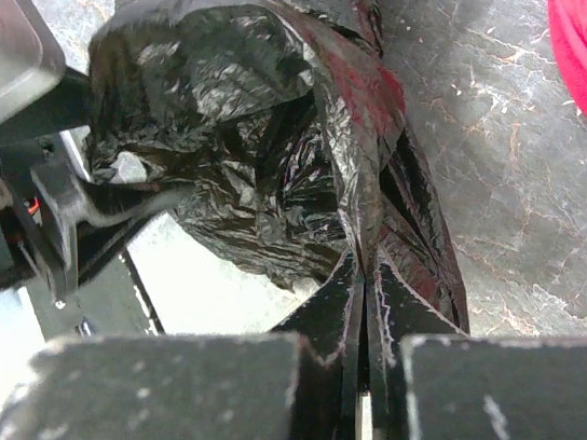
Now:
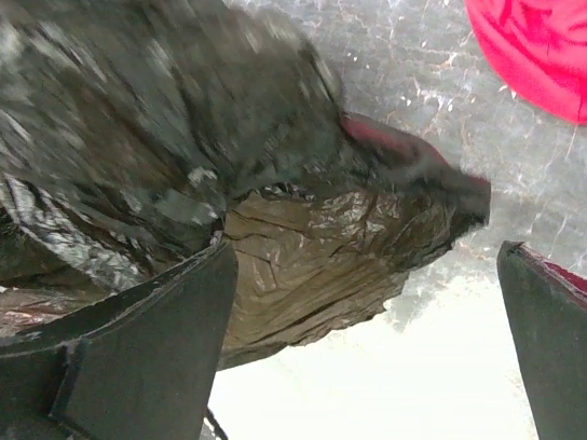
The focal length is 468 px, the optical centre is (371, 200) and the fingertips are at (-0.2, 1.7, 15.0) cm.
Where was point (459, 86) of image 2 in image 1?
[519, 88]
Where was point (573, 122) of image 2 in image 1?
out of view
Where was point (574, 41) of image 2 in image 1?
out of view
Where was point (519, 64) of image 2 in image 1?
out of view
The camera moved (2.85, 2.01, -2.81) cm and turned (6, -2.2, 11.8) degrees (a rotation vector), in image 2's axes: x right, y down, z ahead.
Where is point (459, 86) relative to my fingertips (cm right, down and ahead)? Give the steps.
In image 1: (519, 88)
Lens distortion: small
Without the rotation = (519, 88) rotated by (-6, 2.2, -11.8) degrees = (514, 108)
Shift in x = 514 - 459 = 55 px
Pixels from centre = 514 - 371 = 143 px
Depth = (focal length * move right - pixels from centre * move ahead) / shift = (468 * 2.85 - 143 * (-2.81)) / 55 = (1333.8 - (-401.83)) / 55 = 1735.63 / 55 = 31.6 cm
Right of the camera = (x - centre x) * depth / focal length = (459 - 371) * 31.6 / 468 = 5.9 cm
Down from the camera = (y - centre y) * depth / focal length = (86 - 200) * 31.6 / 468 = -7.7 cm
Offset = (right, down, depth) - fingertips = (5.9, -7.7, 31.6) - (-0.2, 1.7, 15.0) = (6.1, -9.4, 16.6) cm
Between the fingers? no
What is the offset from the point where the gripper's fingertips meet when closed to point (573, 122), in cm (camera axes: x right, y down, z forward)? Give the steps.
In image 1: out of view, so can't triangulate
Depth: about 26.7 cm
Right of the camera = (x - centre x) * depth / focal length = (573 - 371) * 26.7 / 468 = 11.5 cm
Down from the camera = (y - centre y) * depth / focal length = (122 - 200) * 26.7 / 468 = -4.5 cm
Offset = (right, down, depth) - fingertips = (11.5, -4.5, 26.7) - (-0.2, 1.7, 15.0) = (11.7, -6.2, 11.7) cm
Between the fingers? no
